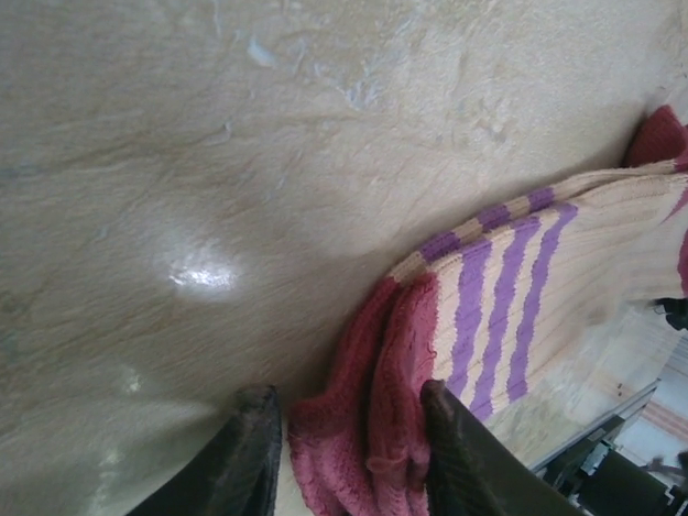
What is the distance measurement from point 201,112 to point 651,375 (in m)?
0.653

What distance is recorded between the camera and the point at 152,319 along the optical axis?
7.0 cm

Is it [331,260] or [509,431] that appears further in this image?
[509,431]

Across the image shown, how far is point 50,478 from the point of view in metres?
0.070

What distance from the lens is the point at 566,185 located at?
0.446 ft

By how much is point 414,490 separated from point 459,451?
2.4cm

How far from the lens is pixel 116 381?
0.070 m

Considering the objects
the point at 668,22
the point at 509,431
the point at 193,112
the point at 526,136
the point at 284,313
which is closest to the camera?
the point at 193,112

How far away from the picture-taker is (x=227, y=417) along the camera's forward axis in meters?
0.090

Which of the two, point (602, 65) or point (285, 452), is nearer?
point (285, 452)

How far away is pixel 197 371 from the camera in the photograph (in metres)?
0.080

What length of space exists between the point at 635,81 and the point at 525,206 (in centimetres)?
7.2

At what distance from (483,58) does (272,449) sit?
0.303 feet

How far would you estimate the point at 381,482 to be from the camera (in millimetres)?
90

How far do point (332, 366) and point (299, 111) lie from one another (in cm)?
5.6

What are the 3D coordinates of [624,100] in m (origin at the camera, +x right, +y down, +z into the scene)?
(0.099, -0.056, 0.150)

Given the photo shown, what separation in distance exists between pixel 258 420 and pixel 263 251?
30mm

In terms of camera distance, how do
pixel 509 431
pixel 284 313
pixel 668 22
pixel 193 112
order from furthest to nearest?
pixel 509 431
pixel 668 22
pixel 284 313
pixel 193 112

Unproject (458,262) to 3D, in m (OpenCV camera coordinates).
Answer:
(0.028, 0.001, 0.106)

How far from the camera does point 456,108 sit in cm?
9.5

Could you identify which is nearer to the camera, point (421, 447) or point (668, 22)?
point (421, 447)

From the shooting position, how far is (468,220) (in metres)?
0.117

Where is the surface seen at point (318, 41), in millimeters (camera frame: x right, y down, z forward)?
(-4, -35, 68)
